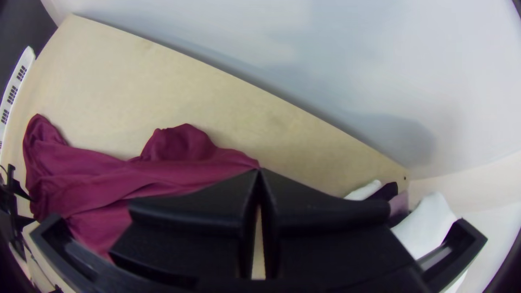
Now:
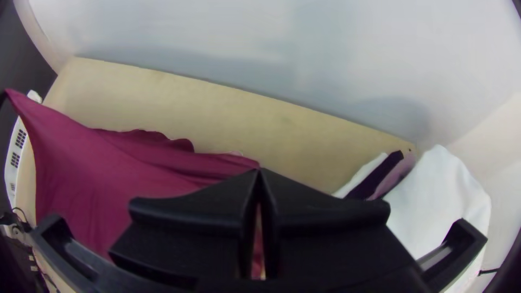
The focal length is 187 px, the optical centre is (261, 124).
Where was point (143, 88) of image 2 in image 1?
[128, 58]
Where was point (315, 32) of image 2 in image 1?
[332, 27]
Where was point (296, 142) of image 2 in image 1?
[283, 150]
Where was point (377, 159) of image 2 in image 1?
[369, 187]
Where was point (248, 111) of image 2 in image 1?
[236, 103]
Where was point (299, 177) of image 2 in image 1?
hidden
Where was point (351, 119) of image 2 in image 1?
[350, 129]
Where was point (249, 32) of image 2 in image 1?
[253, 11]
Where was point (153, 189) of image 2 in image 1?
[121, 176]
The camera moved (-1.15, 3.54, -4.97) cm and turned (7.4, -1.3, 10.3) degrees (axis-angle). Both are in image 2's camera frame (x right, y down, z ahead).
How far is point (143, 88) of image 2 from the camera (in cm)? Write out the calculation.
Match in image 1: (128, 58)
Lens distortion: too large to triangulate
Depth by eye ~ 35.5 cm
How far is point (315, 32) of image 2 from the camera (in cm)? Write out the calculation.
Match in image 1: (332, 27)
Lens distortion: too large to triangulate
Depth by eye ~ 27.0 cm
